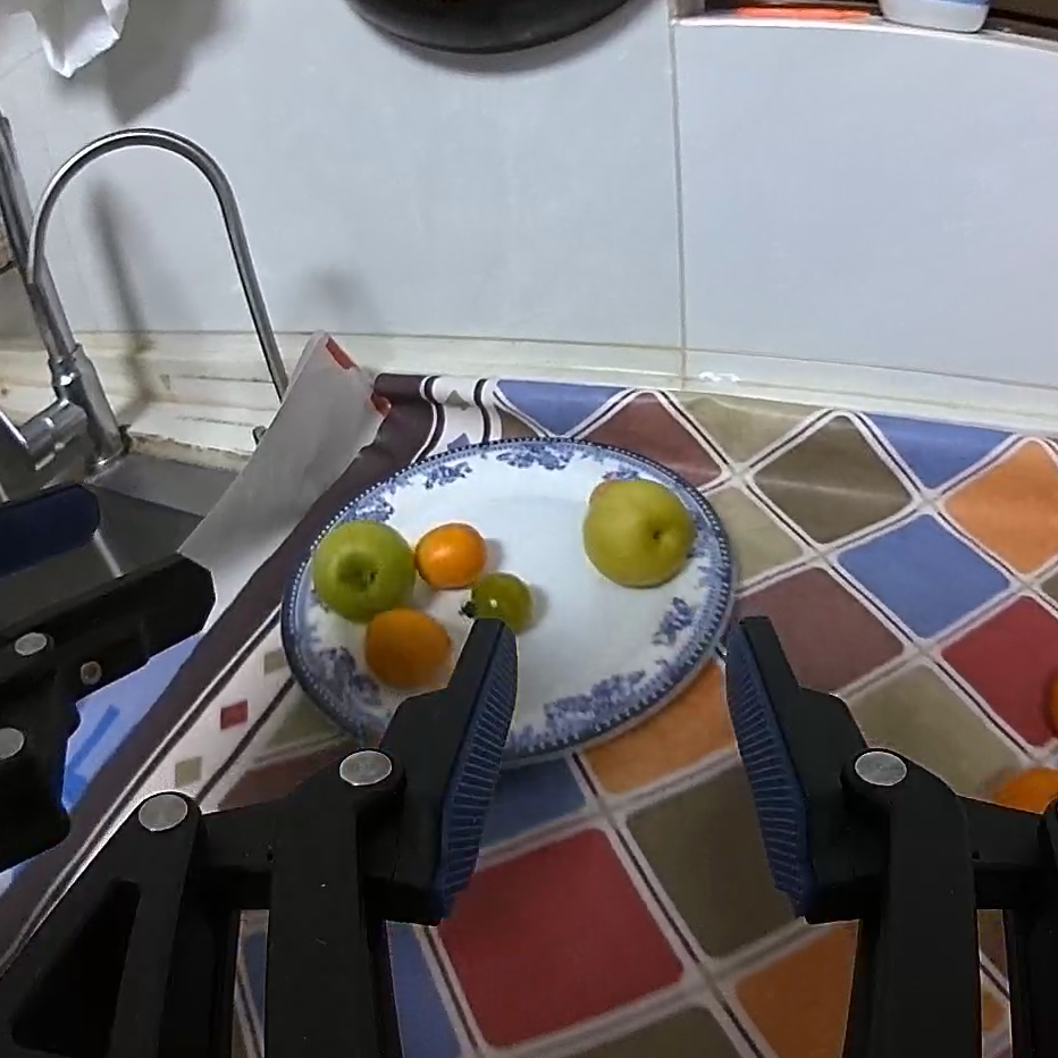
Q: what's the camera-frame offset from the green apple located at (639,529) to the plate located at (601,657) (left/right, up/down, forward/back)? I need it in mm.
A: left 17, down 54 and back 15
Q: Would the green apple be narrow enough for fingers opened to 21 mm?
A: no
